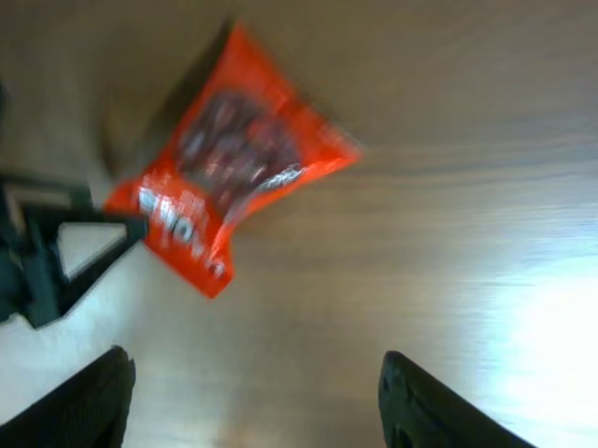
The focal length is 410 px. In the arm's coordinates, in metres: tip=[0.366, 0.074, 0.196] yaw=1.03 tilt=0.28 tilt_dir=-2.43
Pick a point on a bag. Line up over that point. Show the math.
Bag: pixel (252, 147)
Spot straight below the gripper: (333, 178)
Gap right in the image ~ -0.053 m
Gap up in the image ~ 0.022 m
Image right, in the arm's axes = (cos(yaw), sin(yaw)) = (cos(1.03), sin(1.03)) = (0.515, 0.857)
Image up, in the arm's axes = (-sin(yaw), cos(yaw)) = (-0.857, 0.515)
Move = gap right * image right + gap up * image up = -0.053 * (0.515, 0.857) + 0.022 * (-0.857, 0.515) = (-0.046, -0.034) m
New position = tip + move = (0.366, 0.074) + (-0.046, -0.034) = (0.320, 0.040) m
Distance to move = sqrt((-0.046)**2 + (-0.034)**2) = 0.057 m
Lined up before moving (within 0.02 m)? 0.057 >= 0.02, so no
